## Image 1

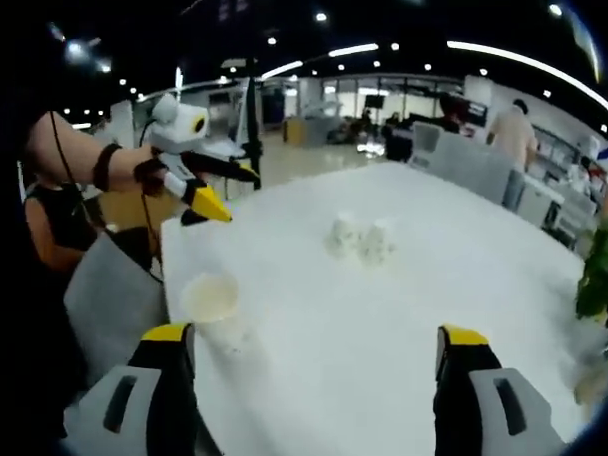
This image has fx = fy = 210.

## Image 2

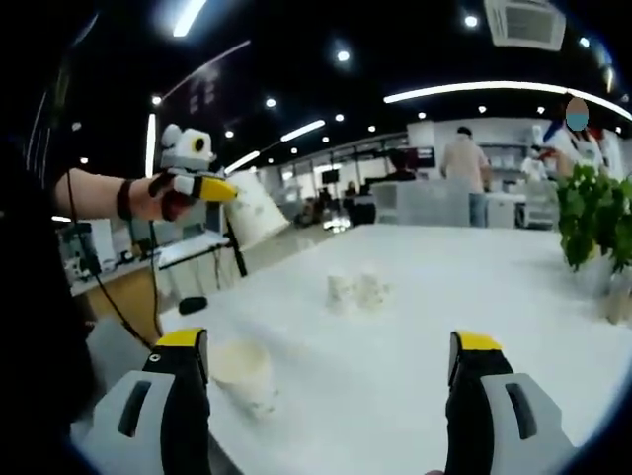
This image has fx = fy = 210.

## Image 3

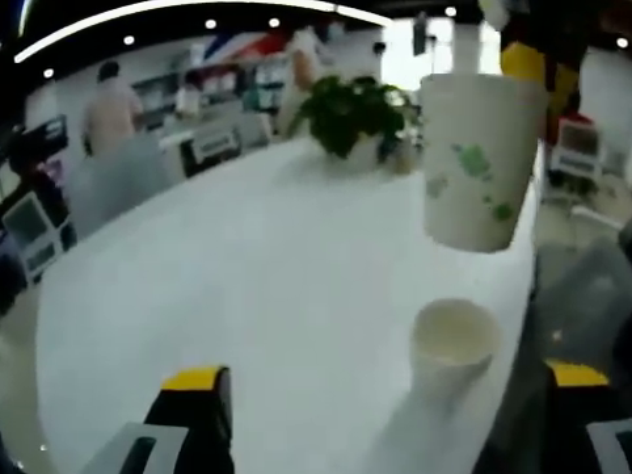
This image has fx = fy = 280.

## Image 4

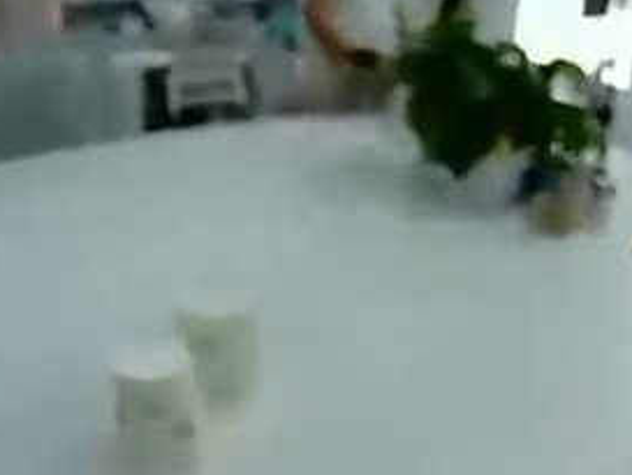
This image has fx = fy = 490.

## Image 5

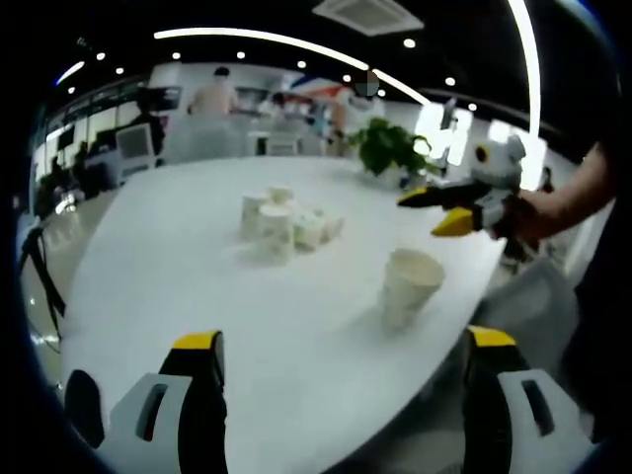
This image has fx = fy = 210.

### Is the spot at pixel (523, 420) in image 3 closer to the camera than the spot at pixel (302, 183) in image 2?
yep

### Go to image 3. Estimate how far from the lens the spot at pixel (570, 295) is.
0.24 m

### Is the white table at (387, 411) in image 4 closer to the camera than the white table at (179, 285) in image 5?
nope

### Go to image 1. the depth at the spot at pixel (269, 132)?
5.19 m

